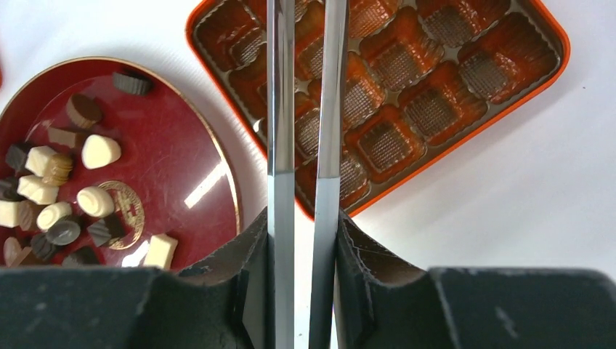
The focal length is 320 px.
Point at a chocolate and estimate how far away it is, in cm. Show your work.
Location: (84, 112)
Endpoints: (69, 98), (94, 123)
Apparent size = √((94 − 69)² + (123 − 98)²) = 35 px
Real size ≈ 3.3 cm
Distance = focal length × real size ÷ apparent size = 320 × 3.3 ÷ 35 = 30.2 cm
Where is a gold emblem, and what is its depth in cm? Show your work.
Location: (129, 207)
Endpoints: (119, 181), (129, 246)
Apparent size = √((129 − 119)² + (246 − 181)²) = 66 px
Real size ≈ 6.6 cm
Distance = focal length × real size ÷ apparent size = 320 × 6.6 ÷ 66 = 32.0 cm
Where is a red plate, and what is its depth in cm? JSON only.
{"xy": [168, 182], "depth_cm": 30.1}
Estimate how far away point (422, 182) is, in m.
0.248
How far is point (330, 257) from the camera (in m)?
0.110
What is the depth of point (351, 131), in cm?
25.2
